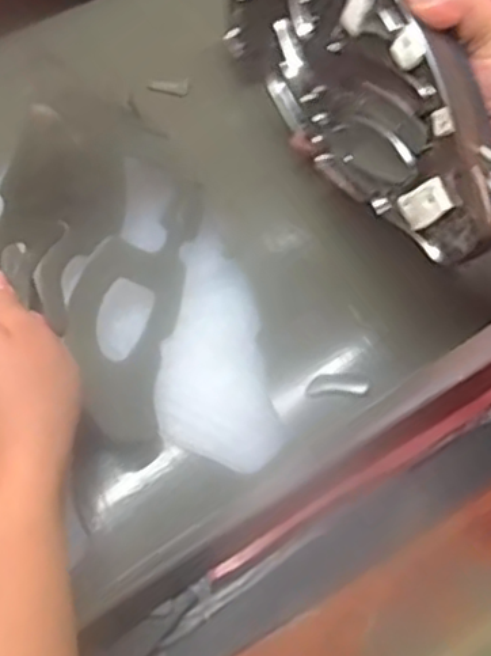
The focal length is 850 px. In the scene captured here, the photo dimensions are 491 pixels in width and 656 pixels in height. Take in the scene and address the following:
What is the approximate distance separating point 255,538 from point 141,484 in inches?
2.72

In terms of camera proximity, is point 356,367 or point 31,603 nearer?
point 31,603

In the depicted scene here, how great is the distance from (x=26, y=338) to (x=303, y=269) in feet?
0.535

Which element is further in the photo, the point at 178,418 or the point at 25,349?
the point at 178,418

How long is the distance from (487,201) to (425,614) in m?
0.220

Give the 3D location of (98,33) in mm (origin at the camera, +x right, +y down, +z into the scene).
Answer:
(-97, -193, 539)

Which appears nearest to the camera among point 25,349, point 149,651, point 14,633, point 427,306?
point 14,633

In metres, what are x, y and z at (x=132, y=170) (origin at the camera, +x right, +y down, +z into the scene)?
(-0.065, -0.090, 0.475)

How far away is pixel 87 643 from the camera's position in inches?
17.23

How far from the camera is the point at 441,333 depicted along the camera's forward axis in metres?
0.504

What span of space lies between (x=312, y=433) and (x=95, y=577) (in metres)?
0.134

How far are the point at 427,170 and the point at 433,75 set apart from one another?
46 millimetres

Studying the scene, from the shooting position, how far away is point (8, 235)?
17.83 inches

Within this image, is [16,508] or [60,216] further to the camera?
[60,216]

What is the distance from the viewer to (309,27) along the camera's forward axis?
46.1 centimetres

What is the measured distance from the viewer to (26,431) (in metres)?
0.385

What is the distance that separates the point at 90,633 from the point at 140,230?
0.213m

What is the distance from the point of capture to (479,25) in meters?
0.385

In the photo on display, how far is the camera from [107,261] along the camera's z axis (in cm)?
46.5

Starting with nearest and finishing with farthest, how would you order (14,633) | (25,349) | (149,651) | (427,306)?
(14,633) → (25,349) → (149,651) → (427,306)

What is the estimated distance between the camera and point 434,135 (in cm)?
40.2

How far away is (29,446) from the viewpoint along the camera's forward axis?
1.254 feet

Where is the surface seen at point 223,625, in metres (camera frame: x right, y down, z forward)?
(-0.012, 0.157, 0.461)
